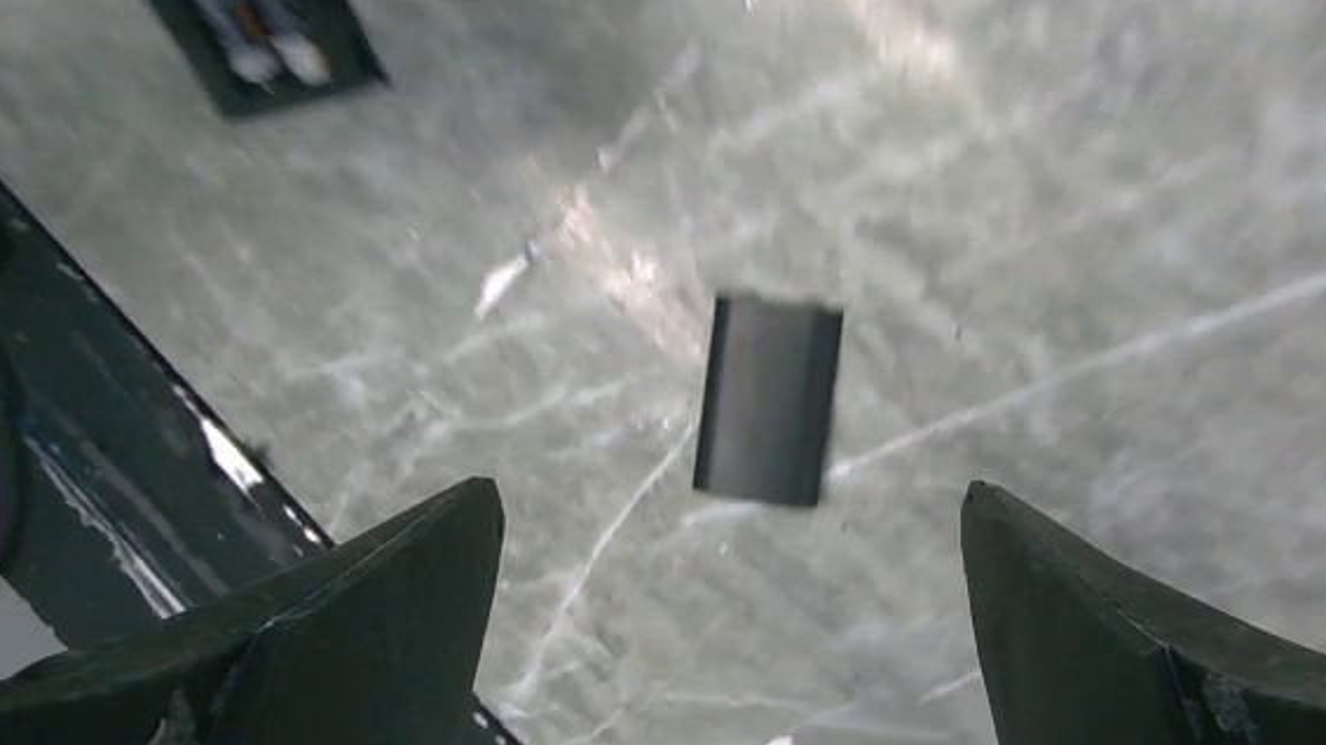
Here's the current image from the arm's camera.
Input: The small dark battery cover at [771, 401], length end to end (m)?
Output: 0.062 metres.
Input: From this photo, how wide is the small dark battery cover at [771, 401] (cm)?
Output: 4.0 centimetres.
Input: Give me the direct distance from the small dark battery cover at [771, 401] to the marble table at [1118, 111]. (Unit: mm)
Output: 129 millimetres.
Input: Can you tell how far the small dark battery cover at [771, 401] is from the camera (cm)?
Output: 28.3 centimetres.
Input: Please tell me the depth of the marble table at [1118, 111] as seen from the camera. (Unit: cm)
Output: 25.5 centimetres.
